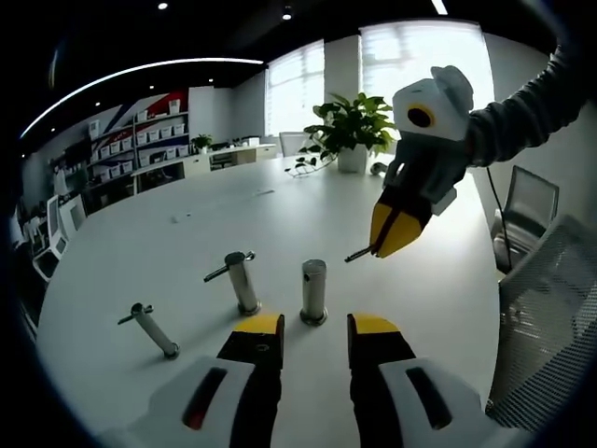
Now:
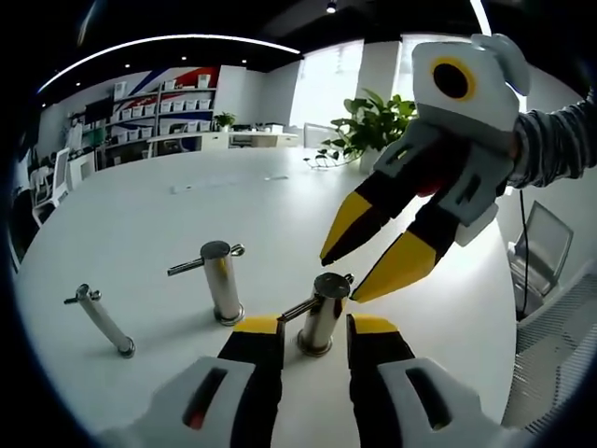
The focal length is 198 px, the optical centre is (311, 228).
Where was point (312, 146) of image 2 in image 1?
[290, 153]
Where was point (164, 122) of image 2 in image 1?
[143, 154]
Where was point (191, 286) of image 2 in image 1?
[216, 289]
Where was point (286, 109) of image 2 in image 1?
[259, 120]
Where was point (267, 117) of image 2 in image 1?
[241, 131]
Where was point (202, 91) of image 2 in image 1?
[175, 116]
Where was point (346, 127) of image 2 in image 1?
[319, 132]
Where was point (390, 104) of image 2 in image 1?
[356, 102]
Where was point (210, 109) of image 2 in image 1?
[185, 133]
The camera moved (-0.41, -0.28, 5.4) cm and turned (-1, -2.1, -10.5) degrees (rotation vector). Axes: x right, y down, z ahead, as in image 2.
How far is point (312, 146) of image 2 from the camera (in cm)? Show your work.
Same point in image 1: (290, 153)
Lens distortion: small
Corrected for the turn = (290, 153) rotated by (1, 2.1, 10.5) degrees = (312, 147)
Parallax in y = 147 - 146 = 1 px, too small to triangulate
Depth by eye ≈ 158.7 cm
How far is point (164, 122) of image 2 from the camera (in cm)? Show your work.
Same point in image 1: (143, 154)
Lens distortion: too large to triangulate
Depth by eye ≈ 326.7 cm
